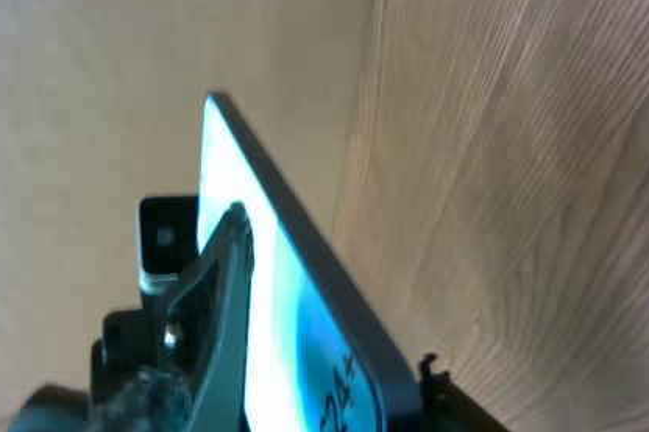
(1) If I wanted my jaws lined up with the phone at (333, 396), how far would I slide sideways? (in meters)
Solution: Right 0.006 meters.
